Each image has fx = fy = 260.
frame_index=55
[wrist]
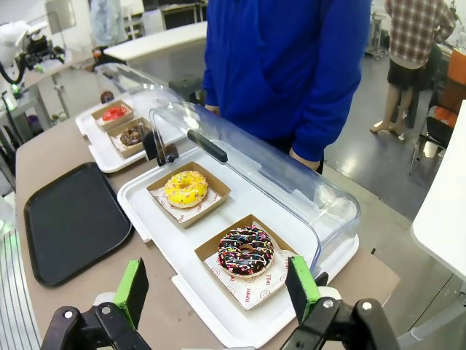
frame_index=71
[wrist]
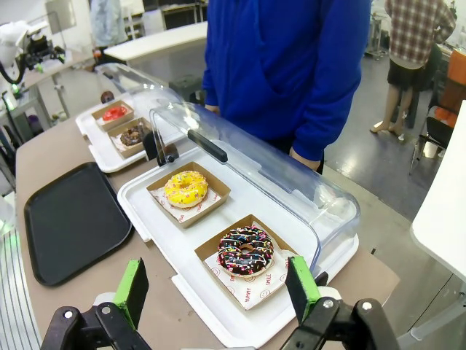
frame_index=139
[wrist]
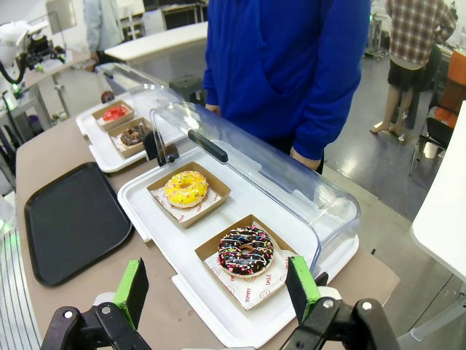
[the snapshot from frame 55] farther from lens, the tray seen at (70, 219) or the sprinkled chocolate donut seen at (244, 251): The tray
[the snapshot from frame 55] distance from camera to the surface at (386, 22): 3.19 m
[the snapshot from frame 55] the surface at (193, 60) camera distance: 2.86 m
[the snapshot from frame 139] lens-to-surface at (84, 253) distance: 0.48 m
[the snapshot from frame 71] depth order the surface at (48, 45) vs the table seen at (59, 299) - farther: The surface at (48, 45)
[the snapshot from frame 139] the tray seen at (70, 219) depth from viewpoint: 0.55 m
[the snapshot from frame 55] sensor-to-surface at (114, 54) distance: 1.68 m
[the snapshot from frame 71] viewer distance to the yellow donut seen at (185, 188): 0.55 m
